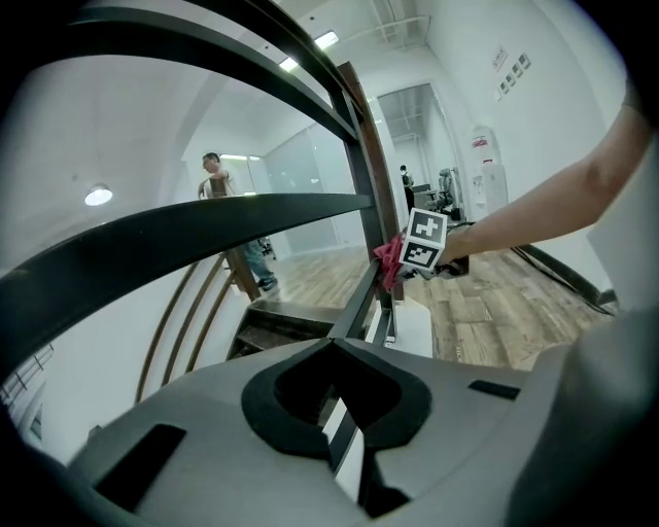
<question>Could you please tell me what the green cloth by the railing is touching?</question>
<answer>The cloth by the railing is actually red or pink rather than green, and it is touching the dark railing.</answer>
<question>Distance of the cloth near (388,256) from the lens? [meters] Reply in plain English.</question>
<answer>Around 0.36 m.</answer>
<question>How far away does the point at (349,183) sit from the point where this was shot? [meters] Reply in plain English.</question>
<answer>2.51 m from the camera.</answer>
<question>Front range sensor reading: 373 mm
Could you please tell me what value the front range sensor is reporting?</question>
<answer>The front range sensor is reporting 373 mm.</answer>
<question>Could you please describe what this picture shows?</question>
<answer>This is a fisheye view from a gripper of an indoor space with white walls, a wood-look floor, a dark railing by some stairs, an arm reaching in from the right with a marker cube near the hand, and people in the background.</answer>
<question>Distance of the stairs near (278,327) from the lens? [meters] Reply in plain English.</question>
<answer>Around 1.27 m.</answer>
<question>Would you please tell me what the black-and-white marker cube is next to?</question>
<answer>The marker cube is next to the red or pink cloth at the railing.</answer>
